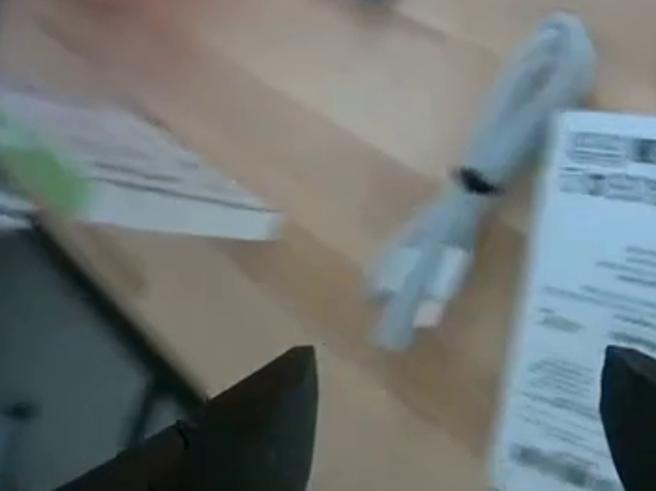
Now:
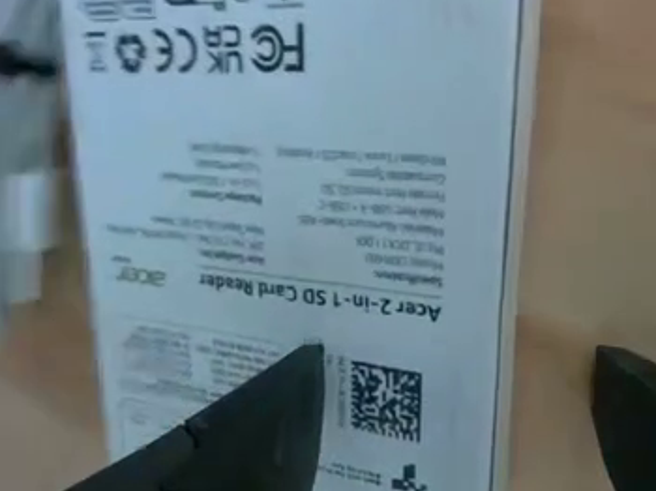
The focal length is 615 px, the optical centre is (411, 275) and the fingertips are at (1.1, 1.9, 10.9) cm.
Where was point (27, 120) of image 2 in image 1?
[471, 218]
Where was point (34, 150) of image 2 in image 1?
[468, 237]
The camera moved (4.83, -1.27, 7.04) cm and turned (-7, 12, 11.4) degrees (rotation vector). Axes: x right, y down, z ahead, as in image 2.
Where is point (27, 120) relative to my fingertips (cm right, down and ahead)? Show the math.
In image 1: (471, 218)
Lens distortion: small
Corrected for the turn = (471, 218) rotated by (7, -12, -11.4) degrees = (322, 143)
Parallax in x = 322 − 27 = 295 px
Pixels from centre = 322 − 411 = -89 px
Depth = (focal length × move right − pixels from centre × move ahead) / parallax = (615 × 4.83 − (-89) × 7.04) / 295 = (2970.45 − (-626.56)) / 295 = 3597.01 / 295 = 12.2 cm
Right of the camera = (x − centre x) × depth / focal length = (27 − 411) × 12.2 / 615 = -7.6 cm
Down from the camera = (y − centre y) × depth / focal length = (120 − 275) × 12.2 / 615 = -3.1 cm
Offset = (right, down, depth) − fingertips = (-7.6, -3.1, 12.2) − (1.1, 1.9, 10.9) = (-8.7, -5.0, 1.3) cm
Between the fingers? no
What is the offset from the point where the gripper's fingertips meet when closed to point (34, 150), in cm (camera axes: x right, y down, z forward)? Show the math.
In image 1: (468, 237)
Lens distortion: small
Corrected for the turn = (468, 237) rotated by (7, -12, -11.4) degrees = (323, 163)
Parallax in x = 323 − 34 = 289 px
Pixels from centre = 323 − 411 = -88 px
Depth = (focal length × move right − pixels from centre × move ahead) / parallax = (615 × 4.83 − (-88) × 7.04) / 289 = (2970.45 − (-619.52)) / 289 = 3589.97 / 289 = 12.4 cm
Right of the camera = (x − centre x) × depth / focal length = (34 − 411) × 12.4 / 615 = -7.6 cm
Down from the camera = (y − centre y) × depth / focal length = (150 − 275) × 12.4 / 615 = -2.5 cm
Offset = (right, down, depth) − fingertips = (-7.6, -2.5, 12.4) − (1.1, 1.9, 10.9) = (-8.7, -4.4, 1.5) cm
Between the fingers? no
